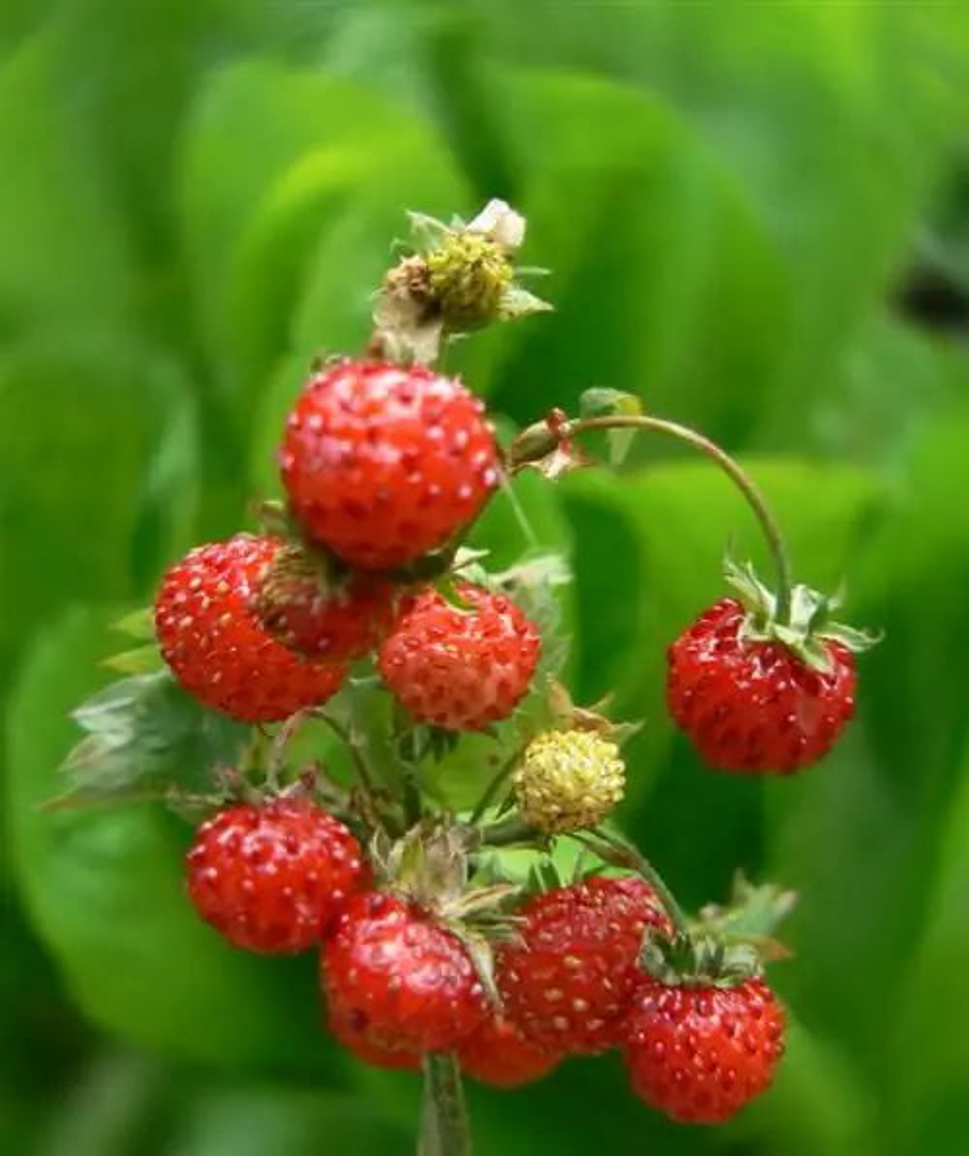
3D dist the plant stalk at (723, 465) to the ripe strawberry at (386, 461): 1 in.
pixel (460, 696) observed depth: 8 in.
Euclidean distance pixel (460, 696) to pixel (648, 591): 4 in.
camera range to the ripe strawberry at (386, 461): 7 in.
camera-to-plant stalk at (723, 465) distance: 8 in.
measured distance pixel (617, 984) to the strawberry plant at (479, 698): 1 in.
